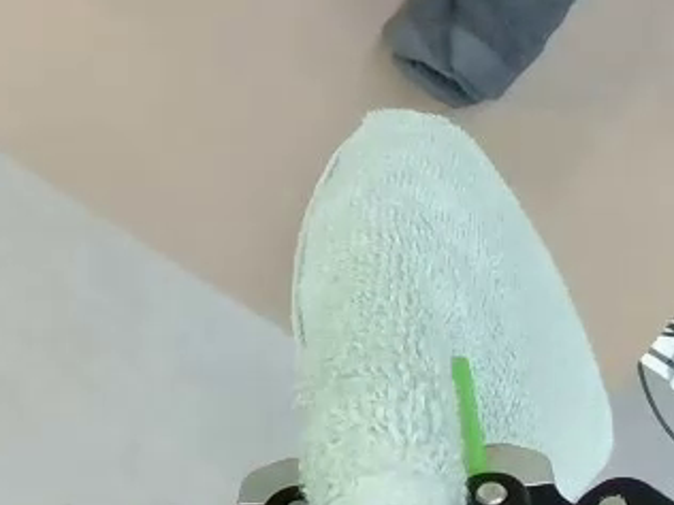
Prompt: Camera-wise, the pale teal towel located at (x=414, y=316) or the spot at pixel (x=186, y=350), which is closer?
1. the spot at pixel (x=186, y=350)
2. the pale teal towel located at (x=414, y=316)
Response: 2

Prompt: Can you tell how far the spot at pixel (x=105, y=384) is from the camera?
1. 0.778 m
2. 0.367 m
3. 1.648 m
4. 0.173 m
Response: 3

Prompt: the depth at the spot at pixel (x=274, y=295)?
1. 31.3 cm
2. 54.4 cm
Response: 2

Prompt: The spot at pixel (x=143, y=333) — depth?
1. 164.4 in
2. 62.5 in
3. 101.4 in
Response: 2

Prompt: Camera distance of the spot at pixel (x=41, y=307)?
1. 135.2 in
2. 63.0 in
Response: 2

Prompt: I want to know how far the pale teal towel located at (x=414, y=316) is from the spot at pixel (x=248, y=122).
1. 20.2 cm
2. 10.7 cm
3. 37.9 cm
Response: 3

